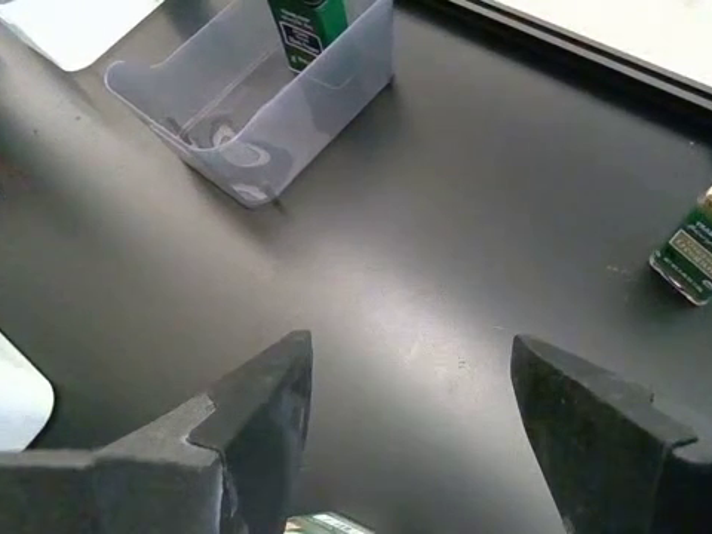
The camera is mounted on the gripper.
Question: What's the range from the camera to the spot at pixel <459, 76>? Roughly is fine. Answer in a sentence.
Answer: Looking through the camera, the spot at pixel <459, 76> is about 40 centimetres away.

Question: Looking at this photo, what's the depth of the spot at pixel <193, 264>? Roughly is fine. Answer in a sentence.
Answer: Relative to the camera, the spot at pixel <193, 264> sits at a depth of 37 centimetres.

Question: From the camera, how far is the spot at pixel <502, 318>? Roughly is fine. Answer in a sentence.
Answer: Relative to the camera, the spot at pixel <502, 318> sits at a depth of 30 centimetres.

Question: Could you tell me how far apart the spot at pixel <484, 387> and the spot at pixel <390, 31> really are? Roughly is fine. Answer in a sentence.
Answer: Measured point to point, the spot at pixel <484, 387> and the spot at pixel <390, 31> are 27 centimetres apart.

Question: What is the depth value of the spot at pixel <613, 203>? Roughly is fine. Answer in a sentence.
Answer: In camera coordinates, the spot at pixel <613, 203> has a depth of 32 centimetres.

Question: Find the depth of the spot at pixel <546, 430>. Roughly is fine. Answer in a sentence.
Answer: From the lens, the spot at pixel <546, 430> is about 9 centimetres away.

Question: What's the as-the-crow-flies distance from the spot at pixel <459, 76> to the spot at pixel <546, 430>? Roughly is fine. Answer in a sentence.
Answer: The distance separating the spot at pixel <459, 76> and the spot at pixel <546, 430> is roughly 37 centimetres.

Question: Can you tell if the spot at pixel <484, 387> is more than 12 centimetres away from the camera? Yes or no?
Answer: yes

